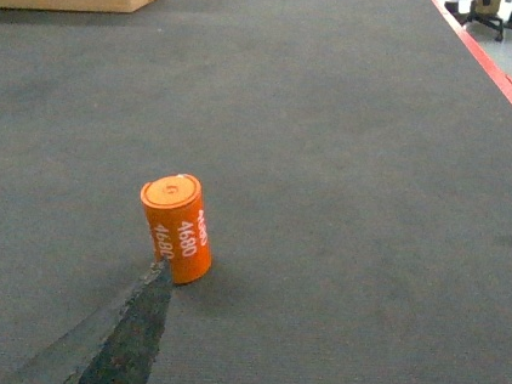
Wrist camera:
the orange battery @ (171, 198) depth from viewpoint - 36.4 cm
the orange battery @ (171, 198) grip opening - 4.0 cm
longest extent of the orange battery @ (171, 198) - 8.6 cm
